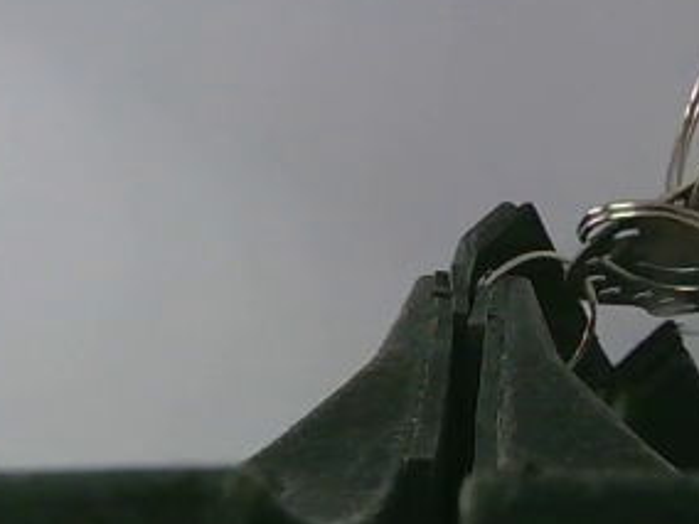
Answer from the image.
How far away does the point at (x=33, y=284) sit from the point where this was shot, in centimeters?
About 87.5 cm.
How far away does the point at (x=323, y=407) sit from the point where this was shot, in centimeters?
About 9.6 cm.
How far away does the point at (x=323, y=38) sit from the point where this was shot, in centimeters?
About 84.9 cm.
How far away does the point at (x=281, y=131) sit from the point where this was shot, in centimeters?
About 85.7 cm.
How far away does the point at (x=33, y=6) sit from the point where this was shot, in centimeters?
About 85.7 cm.
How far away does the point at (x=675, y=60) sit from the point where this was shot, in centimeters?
About 83.6 cm.
